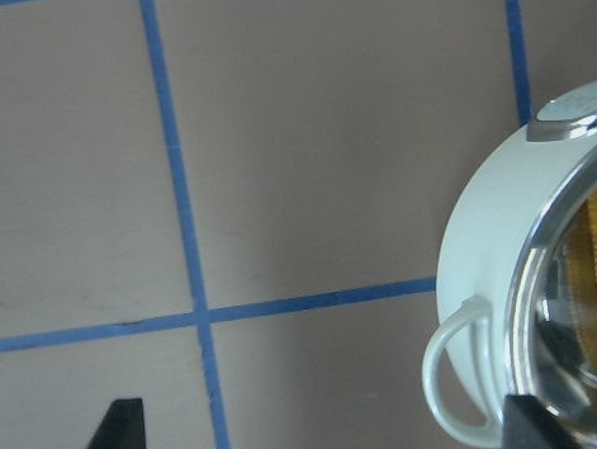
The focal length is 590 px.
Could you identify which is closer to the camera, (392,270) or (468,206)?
(468,206)

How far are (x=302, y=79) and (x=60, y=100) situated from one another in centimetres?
16.8

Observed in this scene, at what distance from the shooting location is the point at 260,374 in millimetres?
423

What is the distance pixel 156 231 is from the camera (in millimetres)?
409

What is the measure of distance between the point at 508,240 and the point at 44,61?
0.318 metres

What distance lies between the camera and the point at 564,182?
10.50 inches

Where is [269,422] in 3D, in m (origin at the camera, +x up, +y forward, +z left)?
(-0.142, 0.428, 0.021)

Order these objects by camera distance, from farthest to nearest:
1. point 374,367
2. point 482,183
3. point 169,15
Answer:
point 374,367 > point 169,15 > point 482,183

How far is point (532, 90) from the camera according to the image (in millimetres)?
400

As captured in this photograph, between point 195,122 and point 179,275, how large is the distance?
0.355ft

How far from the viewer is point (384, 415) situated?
0.429 meters

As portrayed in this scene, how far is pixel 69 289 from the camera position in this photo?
0.413 meters

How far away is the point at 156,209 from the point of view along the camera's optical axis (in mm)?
406

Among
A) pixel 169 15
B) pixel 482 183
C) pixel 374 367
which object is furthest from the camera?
pixel 374 367

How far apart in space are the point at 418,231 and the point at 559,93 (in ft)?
0.437

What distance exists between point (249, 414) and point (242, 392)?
0.65 inches

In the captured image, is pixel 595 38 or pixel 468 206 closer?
pixel 468 206

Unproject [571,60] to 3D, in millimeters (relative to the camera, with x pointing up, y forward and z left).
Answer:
(111, 399, -184)

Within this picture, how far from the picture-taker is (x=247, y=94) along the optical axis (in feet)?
1.302

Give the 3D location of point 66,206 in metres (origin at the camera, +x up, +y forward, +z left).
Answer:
(0.013, 0.405, 0.163)

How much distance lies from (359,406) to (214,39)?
276mm

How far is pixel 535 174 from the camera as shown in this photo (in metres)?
0.294

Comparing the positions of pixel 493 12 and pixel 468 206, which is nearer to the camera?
pixel 468 206
